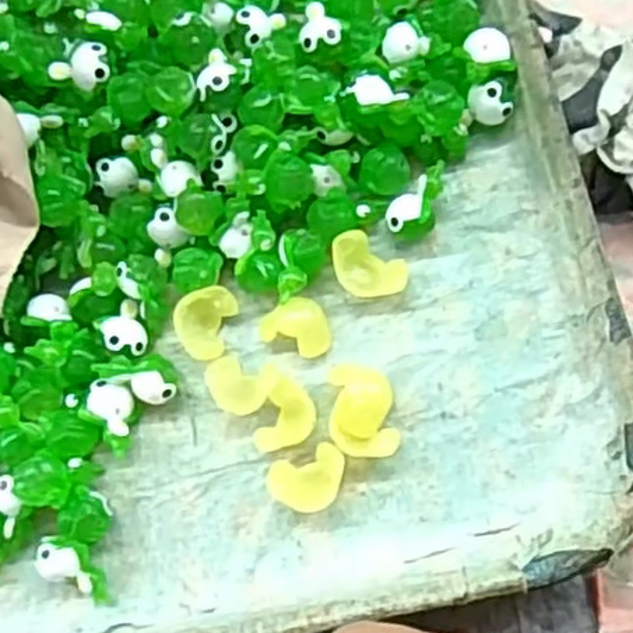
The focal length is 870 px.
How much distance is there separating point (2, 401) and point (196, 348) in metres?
0.06

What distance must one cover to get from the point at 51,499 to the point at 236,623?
69 mm

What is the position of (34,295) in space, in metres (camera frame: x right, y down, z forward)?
(-0.094, -0.007, 0.299)

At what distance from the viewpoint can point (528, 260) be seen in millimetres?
277

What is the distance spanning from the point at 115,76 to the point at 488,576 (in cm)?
19.4

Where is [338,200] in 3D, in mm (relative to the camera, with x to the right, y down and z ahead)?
(7, -37, 284)

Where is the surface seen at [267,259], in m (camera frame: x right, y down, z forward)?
(-0.015, -0.018, 0.281)

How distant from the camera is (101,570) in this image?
0.28m

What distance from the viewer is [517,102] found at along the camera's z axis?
28.2cm

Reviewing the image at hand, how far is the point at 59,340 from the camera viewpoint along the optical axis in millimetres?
284

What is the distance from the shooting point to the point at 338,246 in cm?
28.0

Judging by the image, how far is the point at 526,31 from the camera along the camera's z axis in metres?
0.28

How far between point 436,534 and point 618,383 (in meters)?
0.07

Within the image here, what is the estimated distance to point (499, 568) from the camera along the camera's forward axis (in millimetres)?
243

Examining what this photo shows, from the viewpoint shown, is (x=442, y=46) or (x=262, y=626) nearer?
(x=262, y=626)

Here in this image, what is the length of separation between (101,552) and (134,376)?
2.22 inches

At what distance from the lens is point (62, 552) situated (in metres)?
0.27

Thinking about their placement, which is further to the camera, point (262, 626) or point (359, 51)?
point (359, 51)

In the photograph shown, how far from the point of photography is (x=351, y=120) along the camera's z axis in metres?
0.28

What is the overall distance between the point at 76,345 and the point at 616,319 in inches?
6.64

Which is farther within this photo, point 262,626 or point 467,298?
point 467,298
